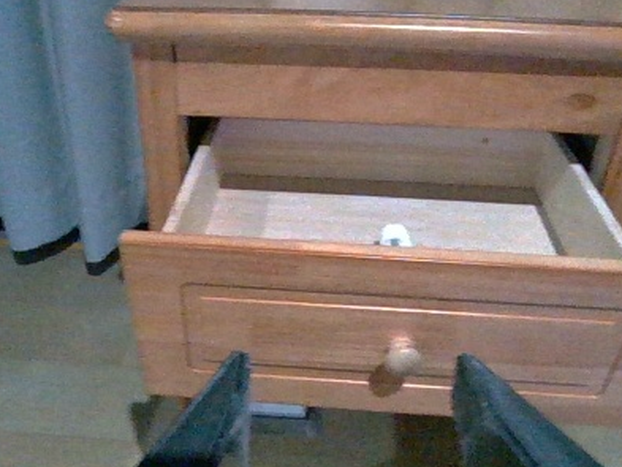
Estimate, in the real 3D scene, the distance from the spot at pixel [548, 268] to the spot at pixel [274, 117].
=> The real-world distance between the spot at pixel [548, 268] and the spot at pixel [274, 117] is approximately 26.6 cm.
Now find how far the spot at pixel [263, 318] is from the spot at pixel [227, 224].
=> The estimated distance from the spot at pixel [263, 318] to the spot at pixel [227, 224] is 18.7 cm.
How distant is the spot at pixel [68, 227] from the spot at pixel [76, 333]?
=> The straight-line distance between the spot at pixel [76, 333] and the spot at pixel [68, 227] is 20.4 cm.
How far away from the viewer does the spot at pixel [227, 224] sit?
=> The distance between the lens and the spot at pixel [227, 224] is 59.5 cm.
If I'm looking through this camera, how far away is the spot at pixel [554, 35]?
=> From where the picture was taken, the spot at pixel [554, 35] is about 49.6 cm away.
